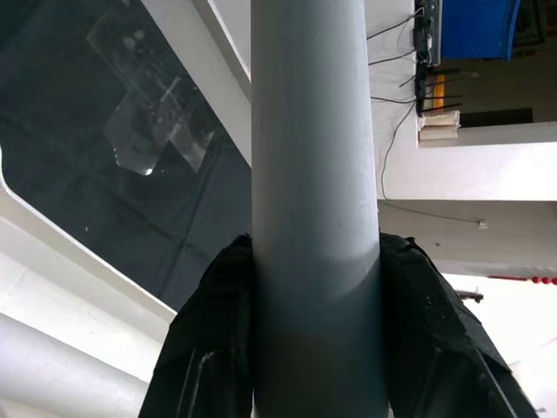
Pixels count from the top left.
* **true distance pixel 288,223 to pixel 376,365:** 35 mm
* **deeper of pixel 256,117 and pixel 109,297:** Pixel 109,297
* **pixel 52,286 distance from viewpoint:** 209 mm
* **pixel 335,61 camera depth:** 76 mm
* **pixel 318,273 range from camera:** 71 mm
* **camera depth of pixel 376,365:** 73 mm
